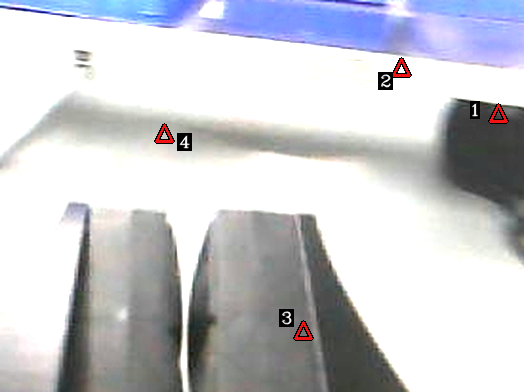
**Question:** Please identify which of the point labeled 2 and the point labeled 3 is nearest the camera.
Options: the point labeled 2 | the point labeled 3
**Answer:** the point labeled 3

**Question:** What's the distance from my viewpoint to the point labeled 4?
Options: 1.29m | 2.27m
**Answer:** 2.27m

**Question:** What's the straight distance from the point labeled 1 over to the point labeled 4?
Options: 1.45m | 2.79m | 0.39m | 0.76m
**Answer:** 0.76m

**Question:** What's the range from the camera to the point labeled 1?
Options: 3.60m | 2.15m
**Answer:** 2.15m

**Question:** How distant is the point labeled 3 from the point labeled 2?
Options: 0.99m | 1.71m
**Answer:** 1.71m

